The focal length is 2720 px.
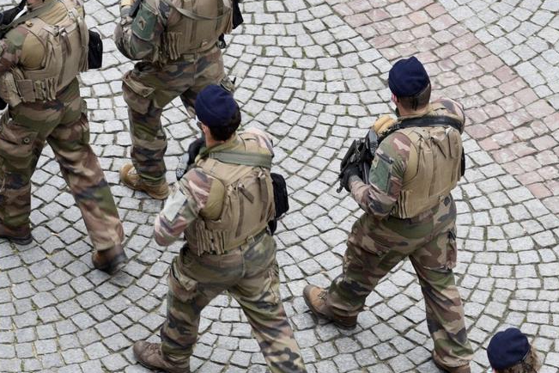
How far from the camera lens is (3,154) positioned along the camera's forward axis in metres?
16.5

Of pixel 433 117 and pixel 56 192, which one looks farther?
pixel 56 192

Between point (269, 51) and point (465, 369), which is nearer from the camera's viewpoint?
point (465, 369)

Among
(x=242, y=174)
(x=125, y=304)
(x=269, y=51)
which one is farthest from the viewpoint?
(x=269, y=51)

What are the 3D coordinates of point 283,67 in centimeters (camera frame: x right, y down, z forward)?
(3, -87, 1977)

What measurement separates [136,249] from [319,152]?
5.95ft

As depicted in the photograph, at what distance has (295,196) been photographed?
18.2 m

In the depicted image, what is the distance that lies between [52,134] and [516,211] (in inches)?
134

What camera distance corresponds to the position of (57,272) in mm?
17189

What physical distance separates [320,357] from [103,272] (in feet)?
5.40

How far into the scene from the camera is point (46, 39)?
1562 cm

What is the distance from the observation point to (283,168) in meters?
18.5

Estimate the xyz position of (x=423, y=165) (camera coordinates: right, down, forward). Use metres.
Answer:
(0.79, -0.11, 14.82)

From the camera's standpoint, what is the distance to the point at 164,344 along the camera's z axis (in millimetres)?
15711

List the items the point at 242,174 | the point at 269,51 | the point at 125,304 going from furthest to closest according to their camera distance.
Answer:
the point at 269,51
the point at 125,304
the point at 242,174

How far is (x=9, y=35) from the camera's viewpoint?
1561 centimetres

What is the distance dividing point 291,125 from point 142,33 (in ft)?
9.33

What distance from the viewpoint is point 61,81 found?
1594 centimetres

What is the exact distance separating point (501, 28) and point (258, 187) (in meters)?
6.50

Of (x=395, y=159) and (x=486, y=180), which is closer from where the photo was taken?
(x=395, y=159)

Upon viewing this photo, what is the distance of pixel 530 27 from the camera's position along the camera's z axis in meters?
20.6

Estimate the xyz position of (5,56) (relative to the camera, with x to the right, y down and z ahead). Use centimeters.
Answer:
(-157, -75, 1558)

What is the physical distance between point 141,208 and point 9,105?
2152mm
